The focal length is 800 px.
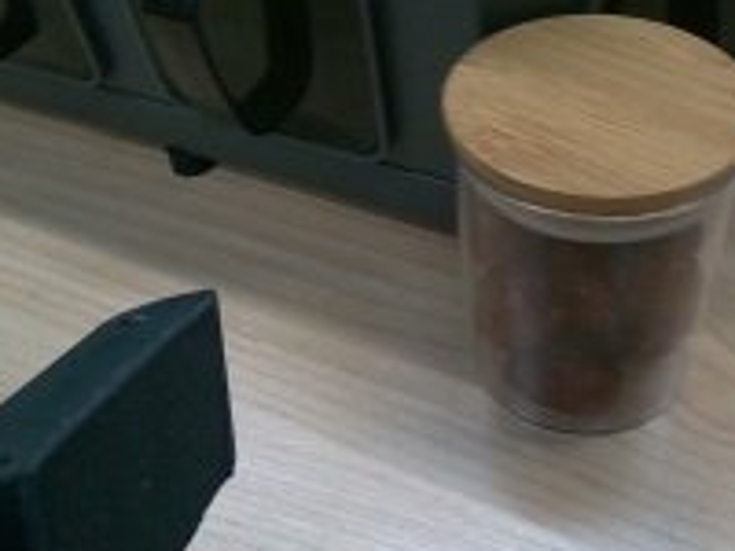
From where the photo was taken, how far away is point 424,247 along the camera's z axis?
0.693ft

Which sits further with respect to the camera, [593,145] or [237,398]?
[237,398]

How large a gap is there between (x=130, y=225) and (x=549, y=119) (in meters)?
0.139

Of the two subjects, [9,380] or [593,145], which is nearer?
[593,145]

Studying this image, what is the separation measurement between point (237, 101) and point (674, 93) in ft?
0.306

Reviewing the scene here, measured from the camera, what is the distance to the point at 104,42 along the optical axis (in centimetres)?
22.2

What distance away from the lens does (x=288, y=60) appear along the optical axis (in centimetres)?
18.8

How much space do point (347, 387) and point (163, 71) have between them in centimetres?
9.5

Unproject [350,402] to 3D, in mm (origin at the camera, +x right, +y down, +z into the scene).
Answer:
(-3, 28, 181)

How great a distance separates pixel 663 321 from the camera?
5.62 inches

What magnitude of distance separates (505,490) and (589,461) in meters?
0.019

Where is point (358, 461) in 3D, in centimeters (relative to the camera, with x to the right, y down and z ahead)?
(-0.1, 3.9, 17.1)

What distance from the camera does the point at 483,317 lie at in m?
0.161

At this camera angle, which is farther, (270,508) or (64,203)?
(64,203)

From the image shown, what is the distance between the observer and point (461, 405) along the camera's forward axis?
17.6 cm

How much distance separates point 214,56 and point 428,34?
44 mm

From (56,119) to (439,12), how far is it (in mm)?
160

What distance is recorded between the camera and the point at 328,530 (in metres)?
0.161

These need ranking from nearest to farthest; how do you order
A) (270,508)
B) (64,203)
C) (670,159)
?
(670,159)
(270,508)
(64,203)

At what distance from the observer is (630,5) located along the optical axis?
0.159m

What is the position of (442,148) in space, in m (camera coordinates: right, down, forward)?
(0.018, -0.029, 0.183)

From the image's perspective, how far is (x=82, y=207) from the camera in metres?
0.242

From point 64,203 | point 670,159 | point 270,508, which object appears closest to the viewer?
point 670,159
